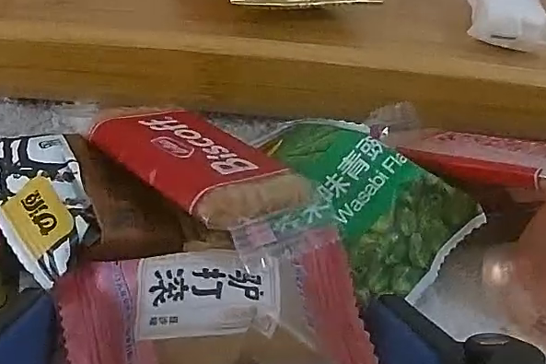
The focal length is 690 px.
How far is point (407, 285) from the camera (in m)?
0.17
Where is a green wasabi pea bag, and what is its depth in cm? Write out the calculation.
Pixel: (370, 203)
Endpoints: (334, 121), (430, 269)
Apparent size = √((430 - 334)² + (269 - 121)²) = 176 px
Actual size ≈ 4.9 cm
Distance from the camera = focal length × actual size / apparent size = 690 × 4.9 / 176 = 19.2 cm
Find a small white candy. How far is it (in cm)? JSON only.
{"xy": [504, 10], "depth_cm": 27.4}
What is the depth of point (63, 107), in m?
0.23
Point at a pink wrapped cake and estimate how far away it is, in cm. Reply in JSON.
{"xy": [213, 333], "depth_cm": 14.1}
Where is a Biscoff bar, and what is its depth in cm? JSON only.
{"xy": [200, 167], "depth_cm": 17.2}
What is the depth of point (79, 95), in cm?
22.4
